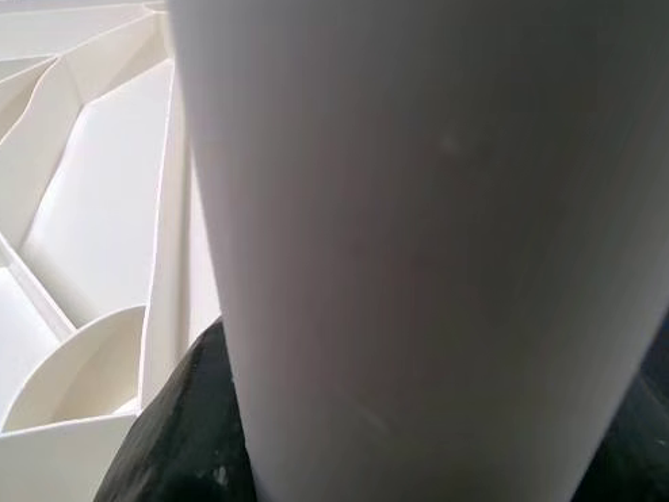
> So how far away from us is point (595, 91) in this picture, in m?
0.041
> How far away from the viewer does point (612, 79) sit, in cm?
4.0
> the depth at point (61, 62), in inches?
11.8
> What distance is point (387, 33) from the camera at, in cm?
4.0
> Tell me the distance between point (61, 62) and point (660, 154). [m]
0.325
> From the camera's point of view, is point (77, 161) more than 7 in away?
yes
